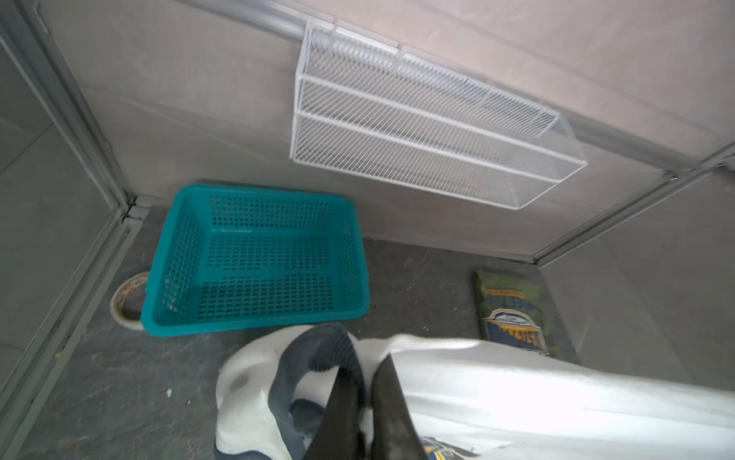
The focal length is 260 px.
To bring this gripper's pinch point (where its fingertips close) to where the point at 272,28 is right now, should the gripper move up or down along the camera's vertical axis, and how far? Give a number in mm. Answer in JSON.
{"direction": "up", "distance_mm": 298}

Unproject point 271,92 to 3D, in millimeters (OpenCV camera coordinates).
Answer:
(-159, -202, 429)

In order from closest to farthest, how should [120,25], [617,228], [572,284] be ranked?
[120,25]
[617,228]
[572,284]

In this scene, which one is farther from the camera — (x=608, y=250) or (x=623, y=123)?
(x=608, y=250)

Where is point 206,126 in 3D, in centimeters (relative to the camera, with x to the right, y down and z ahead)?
(-29.3, -16.2, 47.0)

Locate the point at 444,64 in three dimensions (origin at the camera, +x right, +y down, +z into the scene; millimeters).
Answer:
(120, -228, 399)

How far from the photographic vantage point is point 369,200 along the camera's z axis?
627 mm

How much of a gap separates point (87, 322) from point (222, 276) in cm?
20.6

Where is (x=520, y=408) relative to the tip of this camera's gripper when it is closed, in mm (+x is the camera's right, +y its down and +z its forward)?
(79, 38, 37)

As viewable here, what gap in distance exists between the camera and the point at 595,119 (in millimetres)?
483

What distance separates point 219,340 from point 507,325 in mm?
657

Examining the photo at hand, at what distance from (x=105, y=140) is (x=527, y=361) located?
70.0 cm

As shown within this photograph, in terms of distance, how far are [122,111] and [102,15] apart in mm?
144

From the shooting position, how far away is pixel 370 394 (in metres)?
0.079

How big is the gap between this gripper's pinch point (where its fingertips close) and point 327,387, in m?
0.020

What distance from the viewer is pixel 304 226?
2.091 ft

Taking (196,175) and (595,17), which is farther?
(196,175)

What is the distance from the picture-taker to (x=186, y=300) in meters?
0.472

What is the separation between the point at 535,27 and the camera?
1.203ft

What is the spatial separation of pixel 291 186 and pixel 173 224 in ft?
0.751

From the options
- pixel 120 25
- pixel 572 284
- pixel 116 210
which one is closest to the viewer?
pixel 120 25

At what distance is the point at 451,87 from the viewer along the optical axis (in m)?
0.405

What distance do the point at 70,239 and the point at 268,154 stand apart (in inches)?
14.55

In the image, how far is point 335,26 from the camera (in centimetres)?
35.2

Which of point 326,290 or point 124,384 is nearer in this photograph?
point 124,384

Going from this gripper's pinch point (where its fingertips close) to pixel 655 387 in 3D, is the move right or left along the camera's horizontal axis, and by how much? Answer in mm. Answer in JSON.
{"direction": "right", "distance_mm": 175}

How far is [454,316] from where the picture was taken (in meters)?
0.655
